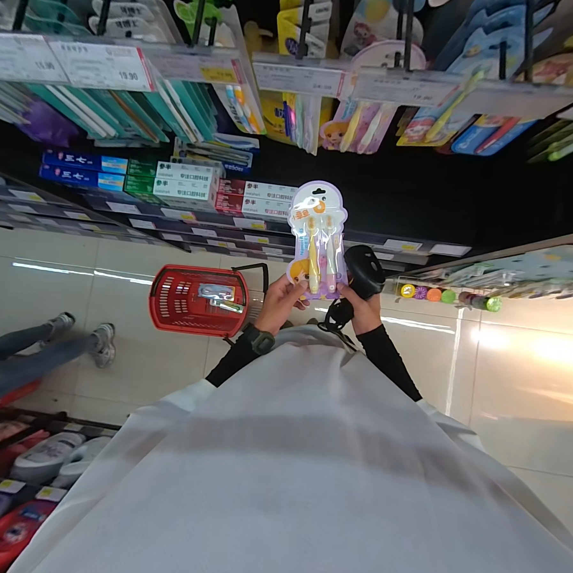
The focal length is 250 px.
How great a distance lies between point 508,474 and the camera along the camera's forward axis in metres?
0.296

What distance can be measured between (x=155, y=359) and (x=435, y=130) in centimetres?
181.1

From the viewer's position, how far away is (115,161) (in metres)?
0.648

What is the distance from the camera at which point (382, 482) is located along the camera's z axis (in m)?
0.203

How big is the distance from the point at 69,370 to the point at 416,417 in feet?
6.031

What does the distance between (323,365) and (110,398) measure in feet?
5.434

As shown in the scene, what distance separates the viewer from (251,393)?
0.335 metres

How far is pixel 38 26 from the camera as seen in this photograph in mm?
292

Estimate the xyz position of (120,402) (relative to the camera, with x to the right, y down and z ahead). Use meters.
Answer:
(-1.007, 0.706, 1.493)

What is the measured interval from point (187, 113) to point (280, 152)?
1.199 ft

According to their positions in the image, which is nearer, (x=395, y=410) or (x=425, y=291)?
(x=395, y=410)

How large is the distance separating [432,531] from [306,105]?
49.7 centimetres

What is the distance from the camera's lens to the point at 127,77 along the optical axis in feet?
0.910

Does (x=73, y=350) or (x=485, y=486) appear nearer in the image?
(x=485, y=486)

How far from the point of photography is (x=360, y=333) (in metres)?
0.457

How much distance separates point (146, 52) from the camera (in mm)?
259

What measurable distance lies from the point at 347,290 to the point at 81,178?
0.742 m

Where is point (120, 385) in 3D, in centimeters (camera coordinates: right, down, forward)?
(-101.7, 60.7, 150.3)

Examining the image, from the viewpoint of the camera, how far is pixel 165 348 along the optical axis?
1664mm

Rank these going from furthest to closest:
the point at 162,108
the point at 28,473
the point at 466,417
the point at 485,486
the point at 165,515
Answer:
the point at 466,417
the point at 28,473
the point at 162,108
the point at 485,486
the point at 165,515

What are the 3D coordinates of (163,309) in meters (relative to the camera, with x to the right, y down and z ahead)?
(-0.623, 0.116, 1.245)

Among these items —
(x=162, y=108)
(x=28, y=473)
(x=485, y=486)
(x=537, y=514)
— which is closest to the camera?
(x=485, y=486)

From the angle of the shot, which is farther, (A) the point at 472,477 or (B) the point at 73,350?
(B) the point at 73,350
